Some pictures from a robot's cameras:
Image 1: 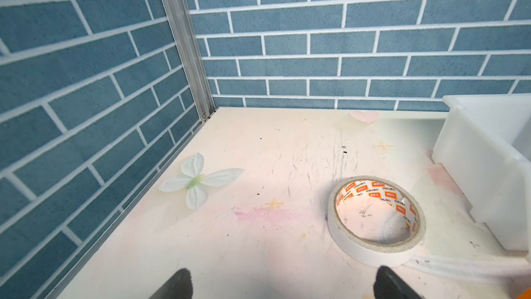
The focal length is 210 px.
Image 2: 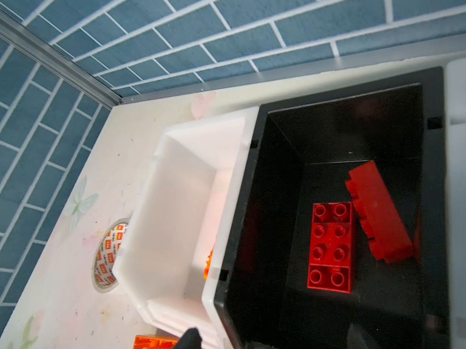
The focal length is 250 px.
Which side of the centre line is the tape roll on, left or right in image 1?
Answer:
right
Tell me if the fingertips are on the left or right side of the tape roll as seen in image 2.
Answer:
right
